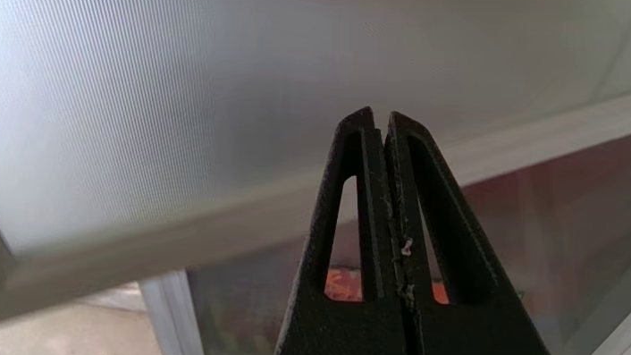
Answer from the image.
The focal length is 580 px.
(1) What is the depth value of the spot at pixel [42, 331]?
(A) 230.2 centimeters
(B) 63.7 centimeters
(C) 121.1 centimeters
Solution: (C) 121.1 centimeters
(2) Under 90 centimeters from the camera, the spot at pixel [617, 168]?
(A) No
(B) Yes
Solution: (B) Yes
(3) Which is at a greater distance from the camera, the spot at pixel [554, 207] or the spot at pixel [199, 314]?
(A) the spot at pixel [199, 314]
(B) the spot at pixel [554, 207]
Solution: (A) the spot at pixel [199, 314]
